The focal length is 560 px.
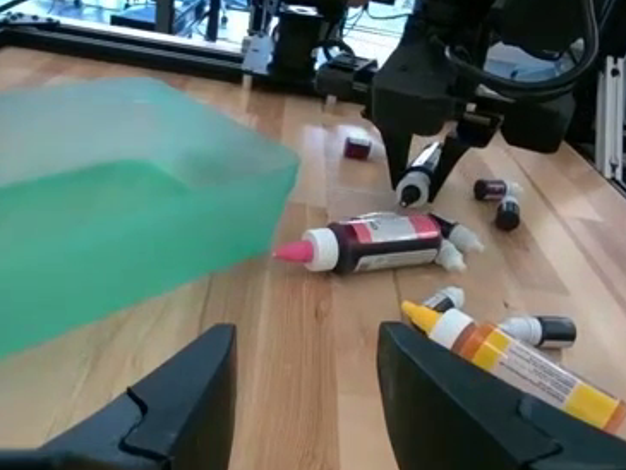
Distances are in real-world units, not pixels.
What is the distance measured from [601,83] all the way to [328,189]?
41.1 cm

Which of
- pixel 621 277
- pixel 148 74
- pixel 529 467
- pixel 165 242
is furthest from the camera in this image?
pixel 148 74

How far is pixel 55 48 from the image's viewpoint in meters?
0.687

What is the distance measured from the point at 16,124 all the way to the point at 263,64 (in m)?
0.376

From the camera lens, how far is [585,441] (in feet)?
0.206

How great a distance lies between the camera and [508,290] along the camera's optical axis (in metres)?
0.409

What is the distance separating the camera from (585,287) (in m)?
0.436

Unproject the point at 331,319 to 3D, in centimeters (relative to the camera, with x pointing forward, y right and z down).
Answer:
(33.9, 1.0, 5.2)

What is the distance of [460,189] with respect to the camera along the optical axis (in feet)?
1.817

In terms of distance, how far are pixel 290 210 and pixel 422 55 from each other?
0.150 m

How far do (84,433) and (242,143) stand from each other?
1.128 feet

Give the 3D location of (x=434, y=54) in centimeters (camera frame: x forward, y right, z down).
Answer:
(38.3, 8.0, -12.0)

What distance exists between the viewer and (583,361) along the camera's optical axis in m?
0.354

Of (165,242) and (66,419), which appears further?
(165,242)

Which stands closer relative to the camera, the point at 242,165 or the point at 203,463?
the point at 203,463

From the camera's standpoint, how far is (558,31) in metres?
0.325

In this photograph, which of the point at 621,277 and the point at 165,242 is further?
the point at 621,277

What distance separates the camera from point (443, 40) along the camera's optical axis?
391mm

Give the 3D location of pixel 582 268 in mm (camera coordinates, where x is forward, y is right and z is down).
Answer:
(460, 212, 27)

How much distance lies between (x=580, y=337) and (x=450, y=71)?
0.192 metres

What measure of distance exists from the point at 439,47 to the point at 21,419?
337 millimetres

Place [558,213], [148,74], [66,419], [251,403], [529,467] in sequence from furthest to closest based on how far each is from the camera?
[148,74] → [558,213] → [251,403] → [66,419] → [529,467]

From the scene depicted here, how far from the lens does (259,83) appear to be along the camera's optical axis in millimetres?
722
